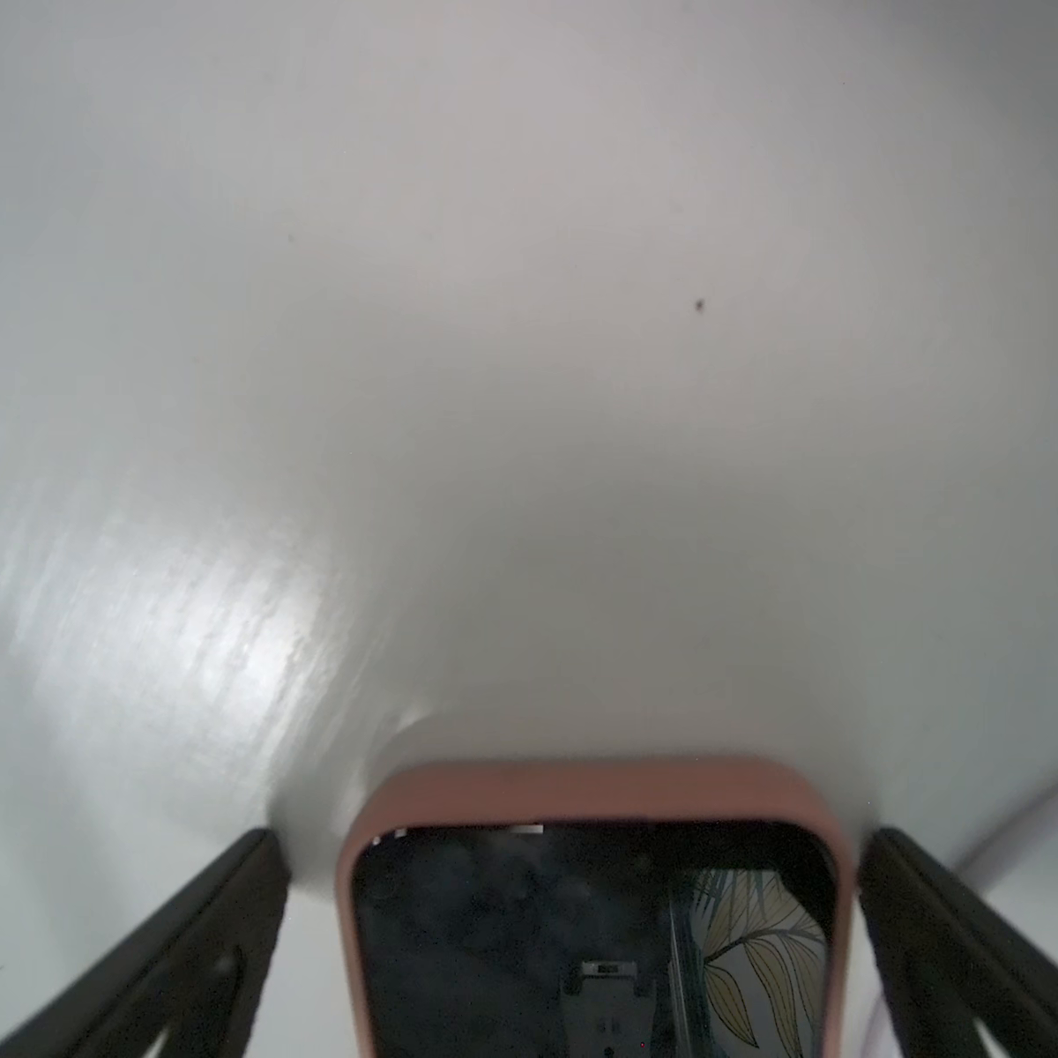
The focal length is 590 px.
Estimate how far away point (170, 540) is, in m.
0.083
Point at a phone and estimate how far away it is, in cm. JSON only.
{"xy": [576, 909], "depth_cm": 8.7}
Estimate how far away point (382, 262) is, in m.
0.074
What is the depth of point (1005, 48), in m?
0.069
